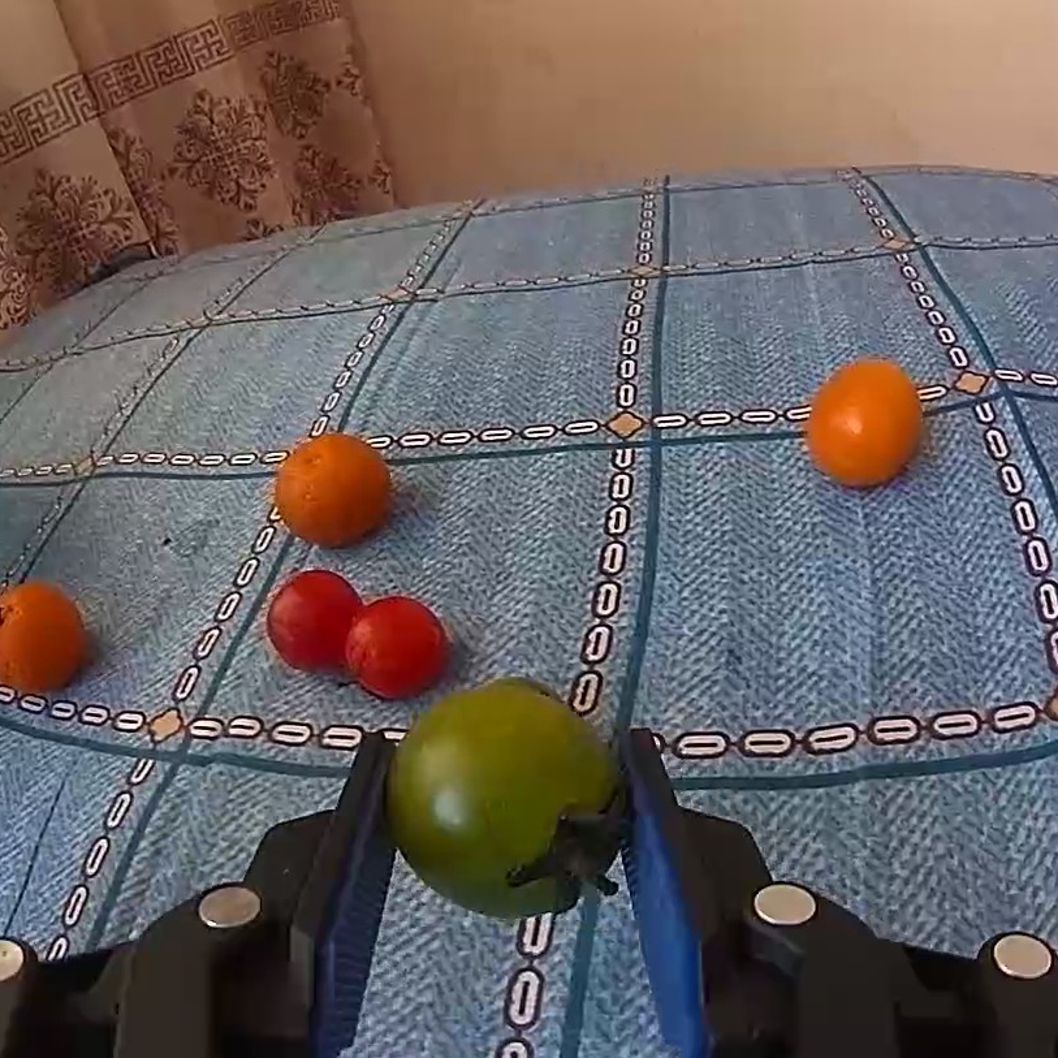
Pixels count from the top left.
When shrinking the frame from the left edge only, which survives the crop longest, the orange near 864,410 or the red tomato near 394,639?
the orange
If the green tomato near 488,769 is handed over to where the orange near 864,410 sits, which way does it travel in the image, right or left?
right
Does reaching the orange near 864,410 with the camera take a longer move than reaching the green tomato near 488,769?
yes
